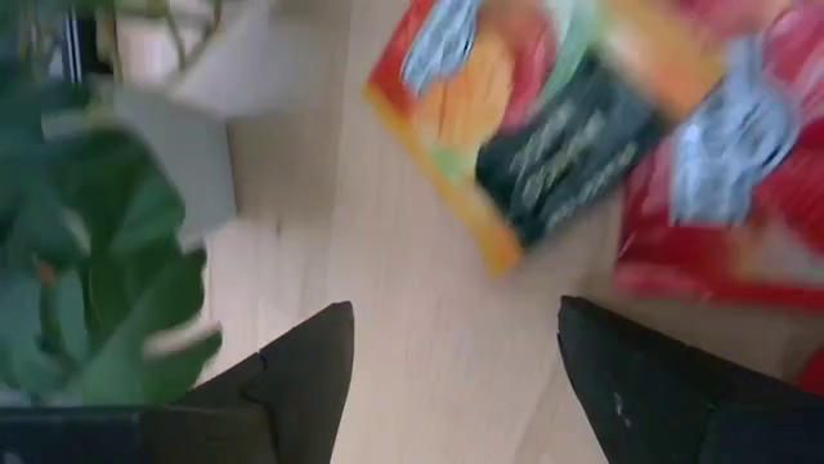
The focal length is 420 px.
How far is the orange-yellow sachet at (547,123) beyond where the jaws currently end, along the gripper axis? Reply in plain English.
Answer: Approx. 0.7 cm.
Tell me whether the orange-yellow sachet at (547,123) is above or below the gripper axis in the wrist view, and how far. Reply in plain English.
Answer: You need 4.7 cm up.
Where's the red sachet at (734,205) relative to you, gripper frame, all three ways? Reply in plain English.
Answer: About 5.3 cm right, 3.3 cm up and 1.8 cm back.
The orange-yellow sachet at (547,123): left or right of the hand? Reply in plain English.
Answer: From what I can see, right.
